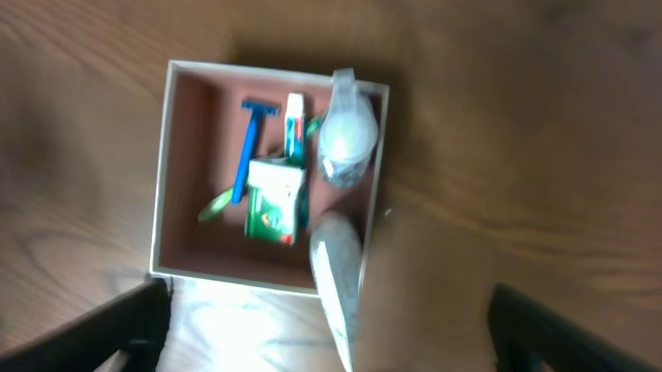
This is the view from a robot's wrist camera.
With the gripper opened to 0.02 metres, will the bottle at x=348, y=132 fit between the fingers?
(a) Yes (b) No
(b) No
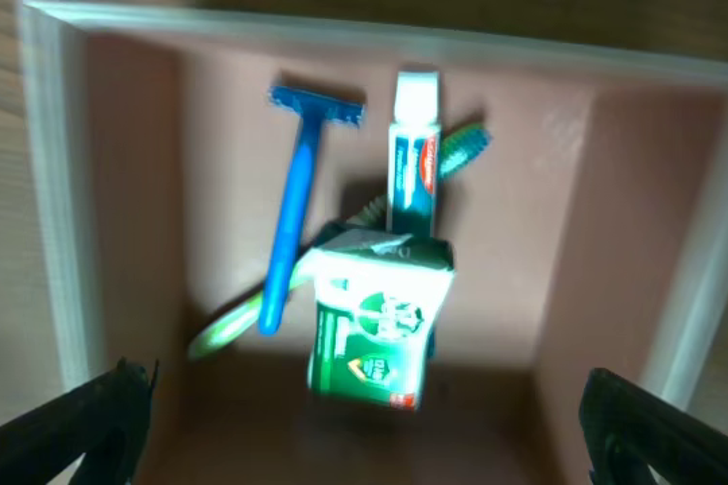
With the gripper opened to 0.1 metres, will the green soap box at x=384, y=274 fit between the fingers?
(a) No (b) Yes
(b) Yes
